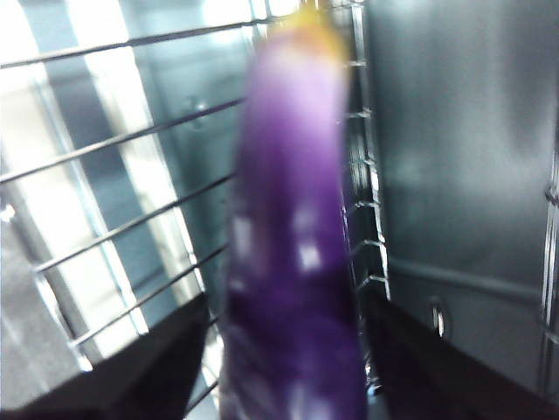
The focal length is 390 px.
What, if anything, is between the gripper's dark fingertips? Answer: A long, glossy purple object that looks like an eggplant is between the fingertips.
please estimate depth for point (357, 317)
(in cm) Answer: About 11.6 cm.
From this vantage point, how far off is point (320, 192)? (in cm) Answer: Estimated at 11.3 cm.
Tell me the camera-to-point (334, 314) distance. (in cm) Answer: It's roughly 11.1 cm from the lens.
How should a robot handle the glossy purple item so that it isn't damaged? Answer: Grip it gently but firmly around the body, since its smooth skin could slip or bruise.
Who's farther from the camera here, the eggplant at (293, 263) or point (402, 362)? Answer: Looks like the eggplant at (293, 263).
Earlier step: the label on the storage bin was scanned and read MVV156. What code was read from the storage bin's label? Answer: MVV156
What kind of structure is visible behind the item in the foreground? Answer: A metal wire rack or basket
